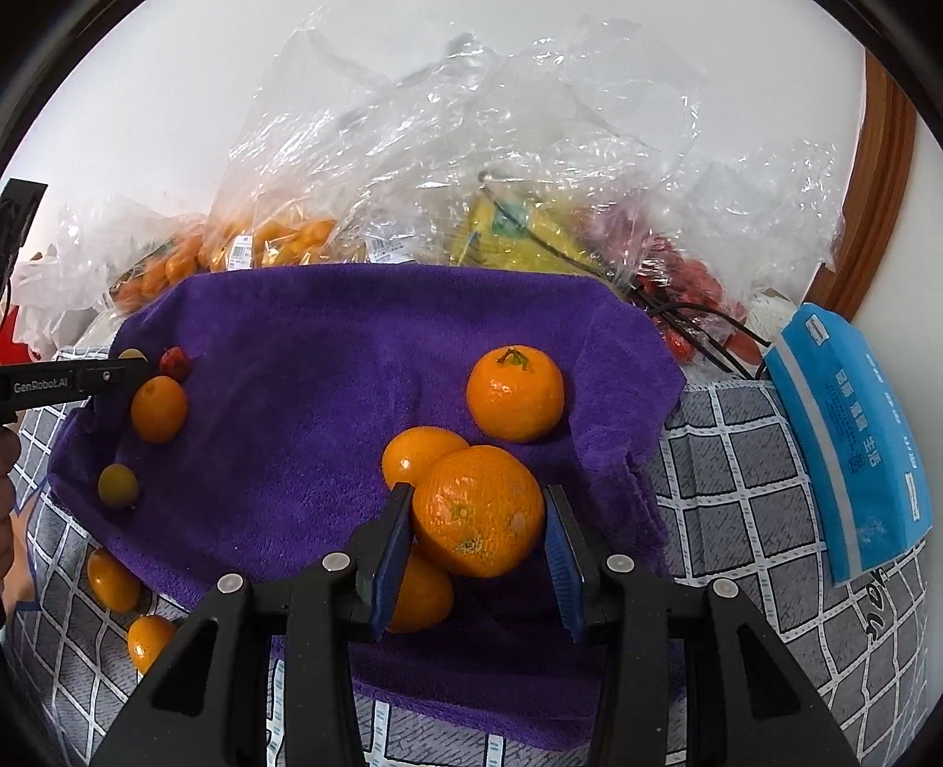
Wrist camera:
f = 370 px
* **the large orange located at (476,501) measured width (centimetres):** 4
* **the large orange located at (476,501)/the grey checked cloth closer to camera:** large orange
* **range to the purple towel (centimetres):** 20
